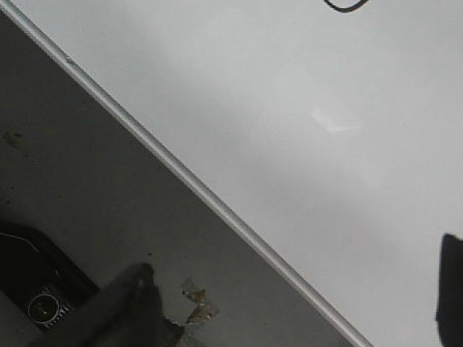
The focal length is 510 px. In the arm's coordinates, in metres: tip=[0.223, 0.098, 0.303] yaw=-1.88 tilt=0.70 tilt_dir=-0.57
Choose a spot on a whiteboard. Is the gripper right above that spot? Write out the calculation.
Whiteboard: pixel (456, 106)
Going straight down, the gripper lands at: (203, 323)
Offset right in the image ≈ 0.139 m
Offset up in the image ≈ 0.128 m
Image right, in the arm's axes = (cos(yaw), sin(yaw)) = (cos(-1.88), sin(-1.88)) = (-0.304, -0.953)
Image up, in the arm's axes = (-sin(yaw), cos(yaw)) = (0.953, -0.304)
Move = offset right · image right + offset up · image up = 0.139 · (-0.304, -0.953) + 0.128 · (0.953, -0.304) = (0.080, -0.171) m
Target = tip + move = (0.223, 0.098) + (0.080, -0.171) = (0.303, -0.073) m
Distance to move = √(0.080² + (-0.171)²) = 0.189 m
Lined up (within 0.02 m)? 0.189 ≥ 0.02, so no
